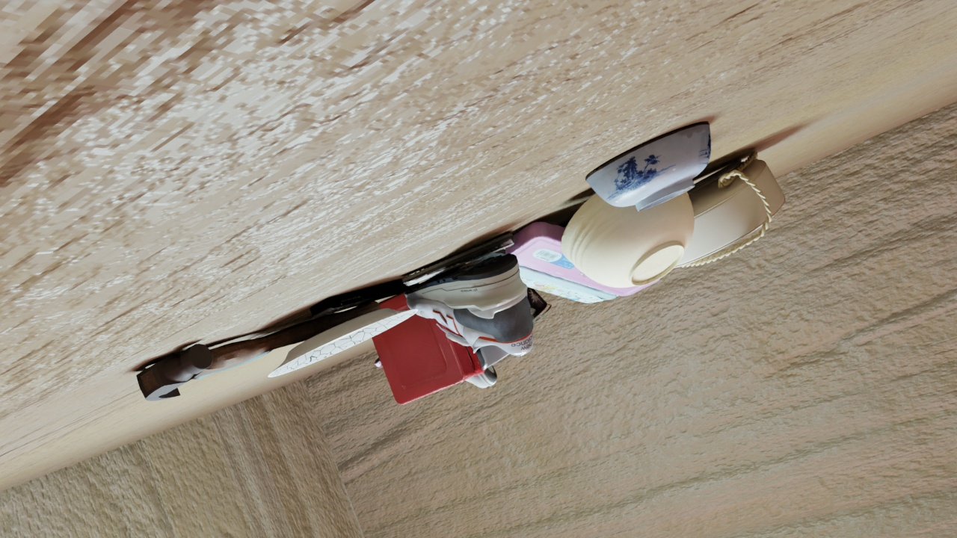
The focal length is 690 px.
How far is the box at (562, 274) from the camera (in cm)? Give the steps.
Edges: (506, 251), (647, 286)
Physical size across the line of sight ≈ 18.7 cm
Size in pixels = √((647 - 506)² + (286 - 251)²) = 145 px
Depth = focal length · physical size / size in pixels = 690 · 18.7 / 145 = 89.0 cm
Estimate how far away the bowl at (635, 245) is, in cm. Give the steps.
Edges: (561, 238), (691, 238)
Physical size across the line of sight ≈ 14.0 cm
Size in pixels = 691 - 561 = 130 px
Depth = focal length · physical size / size in pixels = 690 · 14.0 / 130 = 74.3 cm
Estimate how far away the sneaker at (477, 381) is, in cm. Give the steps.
Edges: (375, 366), (497, 377)
Physical size across the line of sight ≈ 20.2 cm
Size in pixels = √((497 - 375)² + (377 - 366)²) = 122 px
Depth = focal length · physical size / size in pixels = 690 · 20.2 / 122 = 114.2 cm
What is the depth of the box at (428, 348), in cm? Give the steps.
Edges: (400, 294), (438, 391)
Physical size across the line of sight ≈ 15.5 cm
Size in pixels = √((438 - 400)² + (391 - 294)²) = 104 px
Depth = focal length · physical size / size in pixels = 690 · 15.5 / 104 = 102.8 cm
